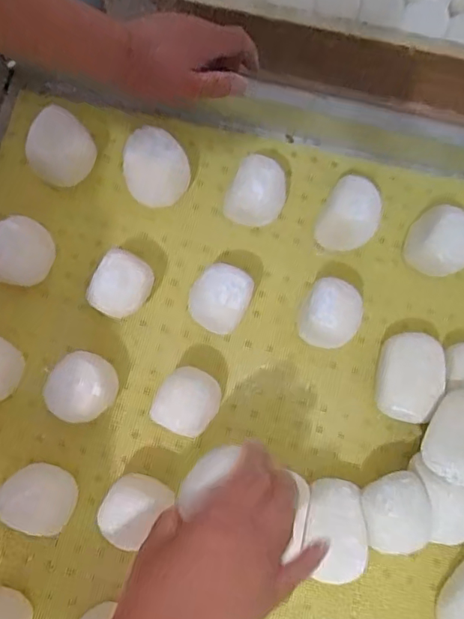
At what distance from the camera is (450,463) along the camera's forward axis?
385 mm

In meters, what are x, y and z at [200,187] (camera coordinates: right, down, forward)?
(-0.032, -0.119, 0.509)

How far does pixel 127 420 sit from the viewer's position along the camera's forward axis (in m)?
0.46

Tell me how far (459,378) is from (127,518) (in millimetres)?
293

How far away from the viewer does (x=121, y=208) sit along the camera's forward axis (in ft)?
1.64

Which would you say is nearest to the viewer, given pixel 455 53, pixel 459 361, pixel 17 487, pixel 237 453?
pixel 237 453

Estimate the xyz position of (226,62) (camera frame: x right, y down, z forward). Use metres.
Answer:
(-0.006, -0.220, 0.469)

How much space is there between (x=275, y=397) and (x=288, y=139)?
0.26 metres

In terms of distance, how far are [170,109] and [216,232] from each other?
0.13 m

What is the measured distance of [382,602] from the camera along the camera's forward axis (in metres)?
0.43

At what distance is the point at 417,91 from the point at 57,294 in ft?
1.49

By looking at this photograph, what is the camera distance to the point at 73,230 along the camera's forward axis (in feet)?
1.65

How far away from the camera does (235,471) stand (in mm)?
331

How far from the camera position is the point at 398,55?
0.56 m

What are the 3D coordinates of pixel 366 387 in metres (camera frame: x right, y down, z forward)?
(0.122, 0.072, 0.468)

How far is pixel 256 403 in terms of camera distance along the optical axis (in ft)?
1.53

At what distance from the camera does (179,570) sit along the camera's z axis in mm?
282

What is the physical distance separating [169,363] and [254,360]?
0.08m

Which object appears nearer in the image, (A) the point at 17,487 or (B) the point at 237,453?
(B) the point at 237,453

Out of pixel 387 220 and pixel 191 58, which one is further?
pixel 387 220

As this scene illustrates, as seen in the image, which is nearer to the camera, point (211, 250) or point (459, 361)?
point (459, 361)

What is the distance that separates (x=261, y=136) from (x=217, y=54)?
0.302 feet

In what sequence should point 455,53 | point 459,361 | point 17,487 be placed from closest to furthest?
point 17,487
point 459,361
point 455,53
